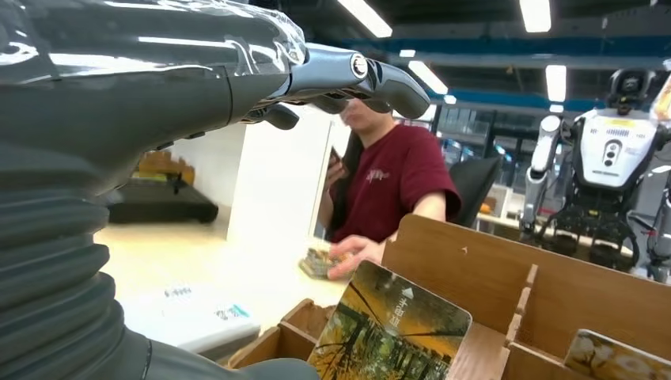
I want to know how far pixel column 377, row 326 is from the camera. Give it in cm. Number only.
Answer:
15.3
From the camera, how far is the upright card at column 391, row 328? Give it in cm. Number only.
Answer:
15.1
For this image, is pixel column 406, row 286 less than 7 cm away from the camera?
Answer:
No.
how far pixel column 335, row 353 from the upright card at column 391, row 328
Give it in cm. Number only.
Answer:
2.8
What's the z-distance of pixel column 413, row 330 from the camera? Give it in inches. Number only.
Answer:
5.8
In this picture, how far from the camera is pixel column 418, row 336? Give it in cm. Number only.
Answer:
14.5
